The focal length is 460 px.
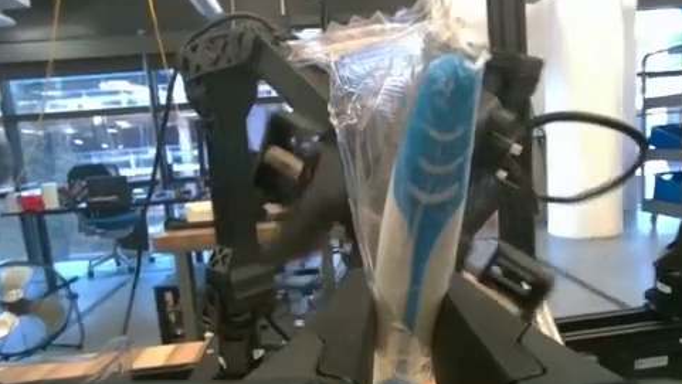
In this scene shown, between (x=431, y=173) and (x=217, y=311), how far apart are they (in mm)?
521

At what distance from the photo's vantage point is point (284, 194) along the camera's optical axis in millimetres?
287

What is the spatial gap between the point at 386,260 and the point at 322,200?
0.17 m

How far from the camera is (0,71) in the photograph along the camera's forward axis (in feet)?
13.96

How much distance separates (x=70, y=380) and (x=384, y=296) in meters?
0.69

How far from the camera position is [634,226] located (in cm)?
417.4

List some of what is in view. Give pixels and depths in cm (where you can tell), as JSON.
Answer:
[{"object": "crinkly clear wrapper", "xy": [369, 105]}, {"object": "blue toothbrush", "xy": [426, 192], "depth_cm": 7.3}]

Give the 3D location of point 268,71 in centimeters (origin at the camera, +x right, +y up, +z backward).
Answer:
(-6.9, 11.5, -44.8)

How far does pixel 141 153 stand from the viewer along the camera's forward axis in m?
4.28

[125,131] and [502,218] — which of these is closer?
[502,218]

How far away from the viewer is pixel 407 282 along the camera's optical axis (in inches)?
3.20

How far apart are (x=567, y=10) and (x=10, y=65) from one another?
5.00 metres

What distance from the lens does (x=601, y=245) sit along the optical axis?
12.563ft

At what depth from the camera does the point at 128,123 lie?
14.017ft

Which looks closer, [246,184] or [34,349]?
[246,184]

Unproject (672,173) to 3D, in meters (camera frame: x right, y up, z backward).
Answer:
(2.891, 0.162, -3.830)

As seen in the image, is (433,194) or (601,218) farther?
(601,218)

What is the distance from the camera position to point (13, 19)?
422.1 centimetres
